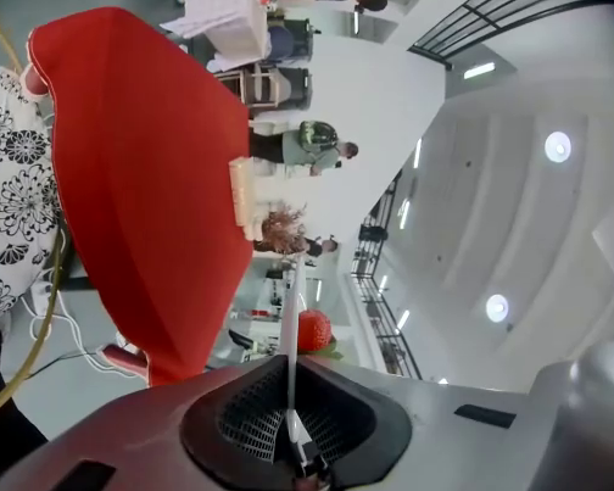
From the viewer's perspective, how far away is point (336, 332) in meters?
3.93

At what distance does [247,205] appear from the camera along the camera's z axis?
643mm

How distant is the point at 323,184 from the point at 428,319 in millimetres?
5237

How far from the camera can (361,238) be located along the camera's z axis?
5635 mm

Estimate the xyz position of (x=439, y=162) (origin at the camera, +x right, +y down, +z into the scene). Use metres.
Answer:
(4.411, -2.816, 5.365)

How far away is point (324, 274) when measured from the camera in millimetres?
6107

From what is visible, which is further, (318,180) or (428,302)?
(428,302)

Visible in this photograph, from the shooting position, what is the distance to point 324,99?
2.67 m

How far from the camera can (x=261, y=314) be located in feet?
13.59

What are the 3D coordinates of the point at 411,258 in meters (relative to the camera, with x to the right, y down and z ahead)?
(3.656, 0.412, 6.117)

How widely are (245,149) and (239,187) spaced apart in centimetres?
23.3

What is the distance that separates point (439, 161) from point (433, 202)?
1428 mm

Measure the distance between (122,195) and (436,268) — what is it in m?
6.74

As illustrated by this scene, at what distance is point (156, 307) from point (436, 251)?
6728 millimetres

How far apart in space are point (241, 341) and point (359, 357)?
2.75 meters

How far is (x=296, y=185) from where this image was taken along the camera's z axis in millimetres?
3380

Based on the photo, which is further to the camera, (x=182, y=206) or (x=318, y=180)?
(x=318, y=180)

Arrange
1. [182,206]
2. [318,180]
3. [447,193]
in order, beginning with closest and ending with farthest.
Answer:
[182,206]
[318,180]
[447,193]

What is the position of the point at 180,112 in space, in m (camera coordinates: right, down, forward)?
(-0.229, -0.261, 0.267)

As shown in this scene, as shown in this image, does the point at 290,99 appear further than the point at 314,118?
No

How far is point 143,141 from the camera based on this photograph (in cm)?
19.1

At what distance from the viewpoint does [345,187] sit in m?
3.50

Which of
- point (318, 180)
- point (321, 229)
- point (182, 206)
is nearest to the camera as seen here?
point (182, 206)
